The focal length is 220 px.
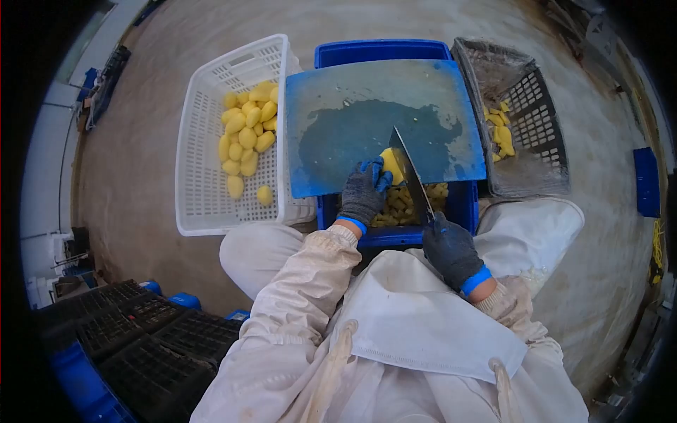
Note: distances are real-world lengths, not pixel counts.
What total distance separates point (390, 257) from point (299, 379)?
0.665ft

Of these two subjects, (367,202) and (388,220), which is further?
(388,220)

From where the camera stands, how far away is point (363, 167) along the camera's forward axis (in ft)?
1.34

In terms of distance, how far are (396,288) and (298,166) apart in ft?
1.16

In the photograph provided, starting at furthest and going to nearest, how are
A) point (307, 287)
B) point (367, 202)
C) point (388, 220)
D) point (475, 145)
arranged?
point (388, 220), point (475, 145), point (367, 202), point (307, 287)

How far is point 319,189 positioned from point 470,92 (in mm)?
481

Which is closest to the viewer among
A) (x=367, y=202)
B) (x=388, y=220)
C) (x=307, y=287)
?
(x=307, y=287)

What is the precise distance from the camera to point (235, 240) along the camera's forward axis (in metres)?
0.39

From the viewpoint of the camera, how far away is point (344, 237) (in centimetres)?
36.3

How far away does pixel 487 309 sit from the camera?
257 millimetres

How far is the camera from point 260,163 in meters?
0.81

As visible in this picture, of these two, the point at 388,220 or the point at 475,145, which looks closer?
the point at 475,145

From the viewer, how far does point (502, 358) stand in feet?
0.49

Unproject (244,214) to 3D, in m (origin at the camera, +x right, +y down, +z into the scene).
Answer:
(-0.458, -0.034, 0.838)

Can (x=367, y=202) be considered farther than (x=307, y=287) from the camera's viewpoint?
Yes

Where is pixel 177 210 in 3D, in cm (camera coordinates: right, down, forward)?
(-55.6, -4.1, 52.3)

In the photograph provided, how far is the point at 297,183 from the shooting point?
49.1 cm

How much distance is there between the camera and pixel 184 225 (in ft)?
1.78

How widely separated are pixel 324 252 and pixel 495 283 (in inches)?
10.78

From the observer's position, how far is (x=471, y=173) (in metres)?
0.45

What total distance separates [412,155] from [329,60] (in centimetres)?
37.9

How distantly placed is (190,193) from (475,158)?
33.50 inches

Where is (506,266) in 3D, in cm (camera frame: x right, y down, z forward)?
(28.6, 8.1, 32.4)
